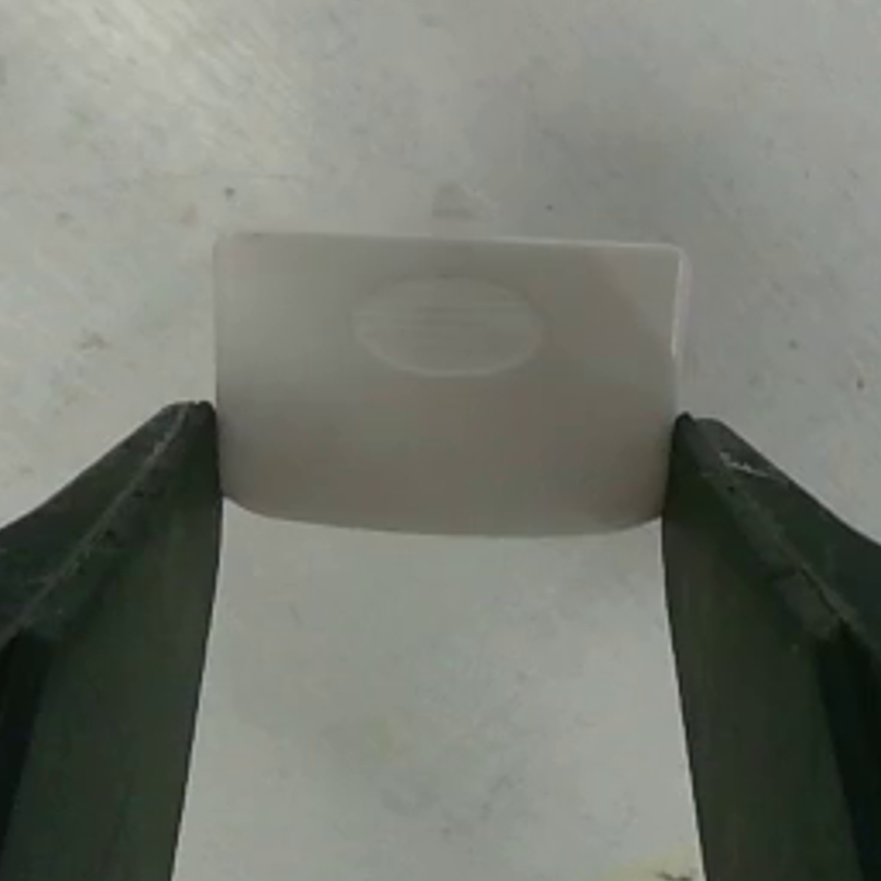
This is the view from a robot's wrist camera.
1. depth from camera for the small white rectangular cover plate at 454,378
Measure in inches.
around 5.9in
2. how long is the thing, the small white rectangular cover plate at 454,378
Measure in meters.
around 0.051m
